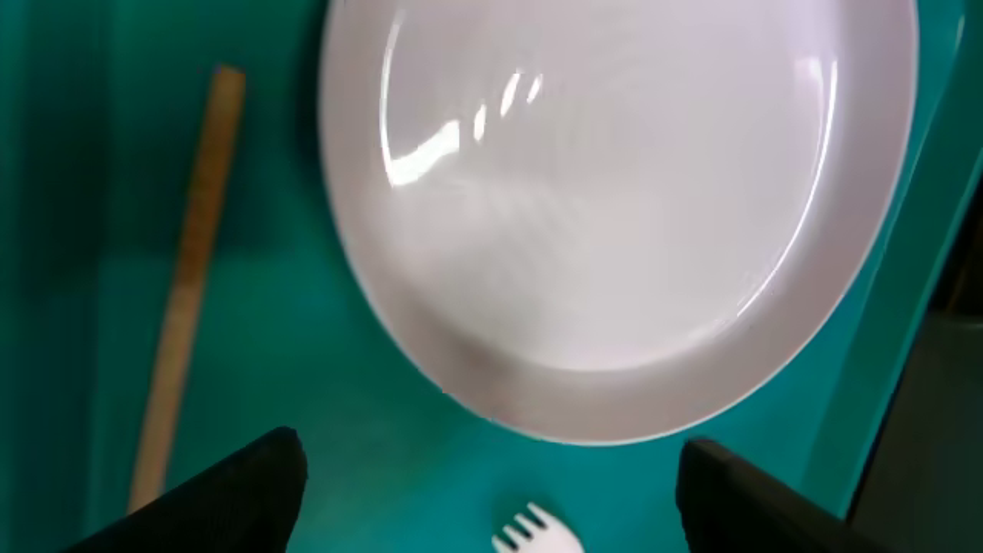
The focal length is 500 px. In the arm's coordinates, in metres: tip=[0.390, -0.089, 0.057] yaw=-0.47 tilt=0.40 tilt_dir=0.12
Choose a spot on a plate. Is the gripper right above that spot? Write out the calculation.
Plate: pixel (612, 162)
Where the gripper would land: (437, 368)
Gap right in the picture ≈ 0.058 m
Gap up in the picture ≈ 0.053 m
Picture right, in the arm's axes = (cos(yaw), sin(yaw)) = (cos(-0.47), sin(-0.47)) = (0.892, -0.453)
Picture up, in the arm's axes = (-sin(yaw), cos(yaw)) = (0.453, 0.892)
Move = gap right × picture right + gap up × picture up = 0.058 × (0.892, -0.453) + 0.053 × (0.453, 0.892) = (0.076, 0.021) m
Goal = tip + move = (0.390, -0.089) + (0.076, 0.021) = (0.466, -0.068) m
Distance to move = √(0.076² + 0.021²) = 0.079 m
Lined up (within 0.02 m)? 0.079 ≥ 0.02, so no
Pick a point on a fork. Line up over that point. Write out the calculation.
Fork: pixel (550, 529)
Where the gripper would land: (437, 368)
Gap right in the picture ≈ 0.043 m
Gap up in the picture ≈ -0.074 m
Picture right, in the arm's axes = (cos(yaw), sin(yaw)) = (cos(-0.47), sin(-0.47)) = (0.892, -0.453)
Picture up, in the arm's axes = (-sin(yaw), cos(yaw)) = (0.453, 0.892)
Move = gap right × picture right + gap up × picture up = 0.043 × (0.892, -0.453) + (-0.074) × (0.453, 0.892) = (0.005, -0.085) m
Goal = tip + move = (0.390, -0.089) + (0.005, -0.085) = (0.395, -0.174) m
Distance to move = √(0.005² + (-0.085)²) = 0.085 m
Already lined up (within 0.02 m)? 0.085 ≥ 0.02, so no
